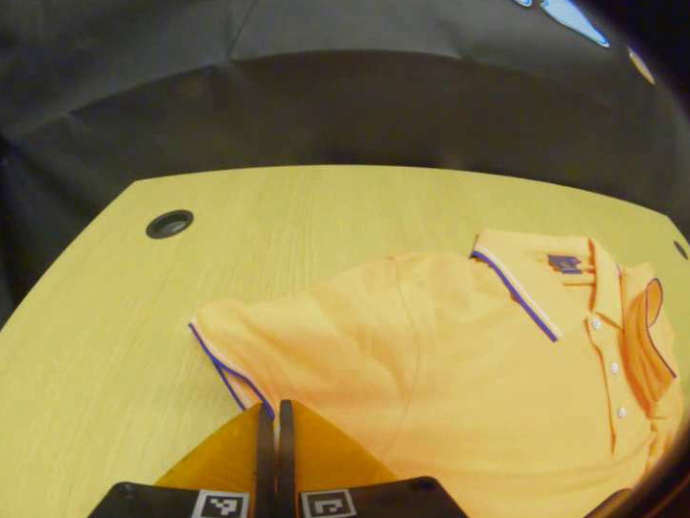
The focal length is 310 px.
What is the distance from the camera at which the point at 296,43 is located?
31.0cm

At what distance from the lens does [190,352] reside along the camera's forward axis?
176mm

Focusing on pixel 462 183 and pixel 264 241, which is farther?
pixel 462 183

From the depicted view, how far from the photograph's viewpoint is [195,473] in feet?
0.219

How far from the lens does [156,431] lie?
5.00 inches

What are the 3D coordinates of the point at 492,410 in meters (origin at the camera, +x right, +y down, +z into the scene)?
(0.095, 0.098, 0.149)

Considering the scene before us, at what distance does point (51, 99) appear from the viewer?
299 mm

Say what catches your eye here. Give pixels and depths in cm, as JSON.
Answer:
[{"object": "wooden table", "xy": [93, 357], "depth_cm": 15.9}, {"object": "orange polo shirt", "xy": [476, 386], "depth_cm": 16.2}]

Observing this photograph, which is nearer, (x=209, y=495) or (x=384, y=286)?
(x=209, y=495)

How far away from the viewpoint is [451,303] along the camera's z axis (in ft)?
0.696

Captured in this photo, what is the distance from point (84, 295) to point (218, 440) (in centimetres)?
22.8

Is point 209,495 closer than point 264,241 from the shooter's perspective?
Yes

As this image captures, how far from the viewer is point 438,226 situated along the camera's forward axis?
29.9 centimetres

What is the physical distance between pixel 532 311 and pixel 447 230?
124 mm

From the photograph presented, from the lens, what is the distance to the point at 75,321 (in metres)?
0.181

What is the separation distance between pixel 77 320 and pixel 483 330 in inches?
12.82

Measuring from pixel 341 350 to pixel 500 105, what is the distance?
16.96 inches

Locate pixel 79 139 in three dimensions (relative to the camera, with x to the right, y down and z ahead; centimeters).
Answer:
(-46.0, -26.7, 36.0)
